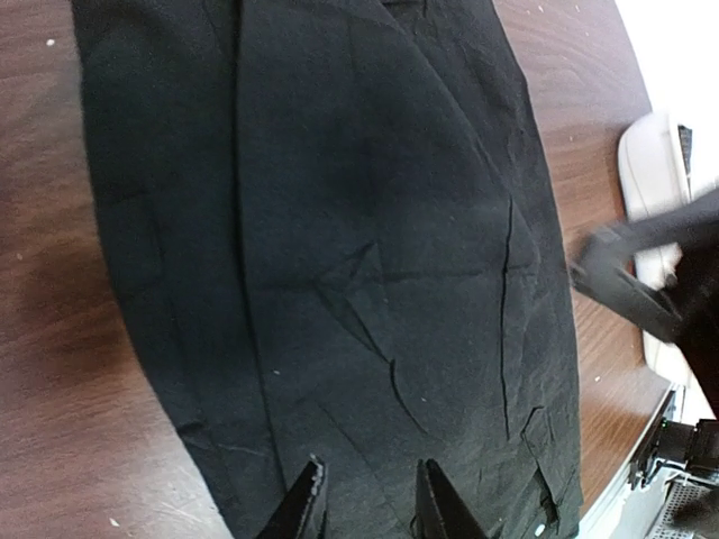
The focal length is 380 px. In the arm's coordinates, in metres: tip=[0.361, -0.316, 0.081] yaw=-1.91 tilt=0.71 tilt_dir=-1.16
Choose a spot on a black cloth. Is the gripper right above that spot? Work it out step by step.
Black cloth: pixel (328, 224)
Going straight down, the gripper lands at: (299, 420)
Gap right in the image: about 0.011 m
Gap up in the image: about 0.077 m
Image right, in the arm's axes = (cos(yaw), sin(yaw)) = (cos(-1.91), sin(-1.91)) = (-0.333, -0.943)
Image up, in the arm's axes = (-sin(yaw), cos(yaw)) = (0.943, -0.333)
Move = gap right * image right + gap up * image up = 0.011 * (-0.333, -0.943) + 0.077 * (0.943, -0.333) = (0.069, -0.036) m
Goal = tip + move = (0.361, -0.316) + (0.069, -0.036) = (0.430, -0.352) m
Distance to move = sqrt(0.069^2 + (-0.036)^2) = 0.078 m
Lined up (within 0.02 m)? 0.078 >= 0.02, so no
